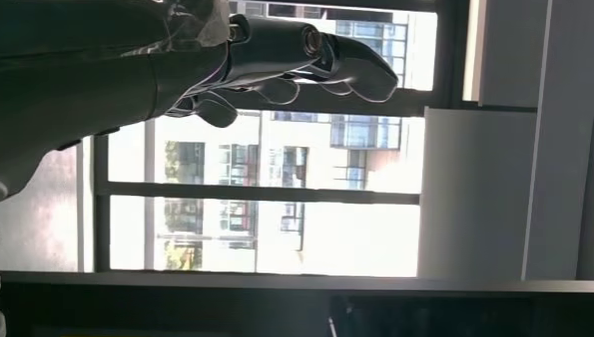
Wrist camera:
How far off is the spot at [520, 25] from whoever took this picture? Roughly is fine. Approximately 196 centimeters.
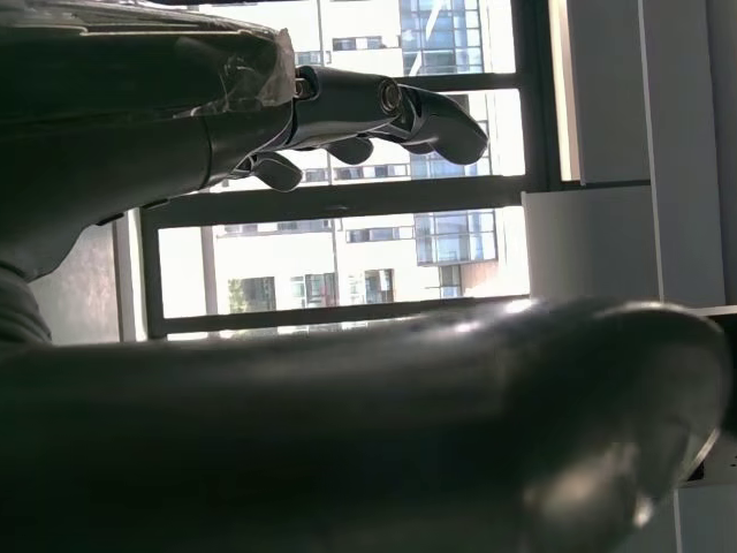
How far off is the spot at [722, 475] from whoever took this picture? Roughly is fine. Approximately 37 centimeters.
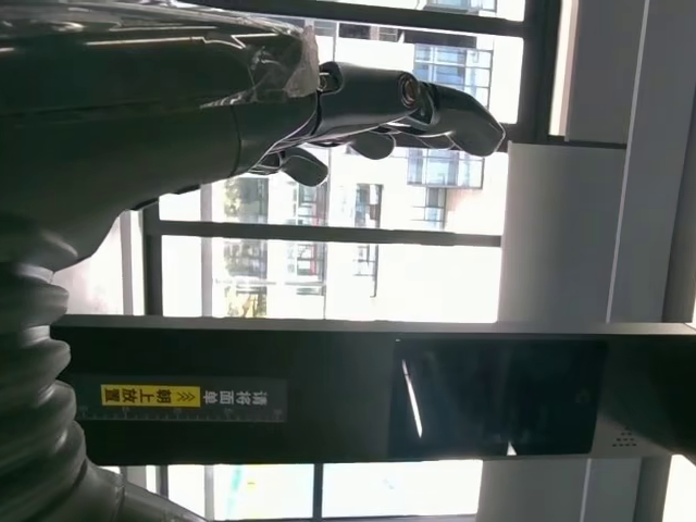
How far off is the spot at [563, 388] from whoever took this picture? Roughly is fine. Approximately 42 centimeters.
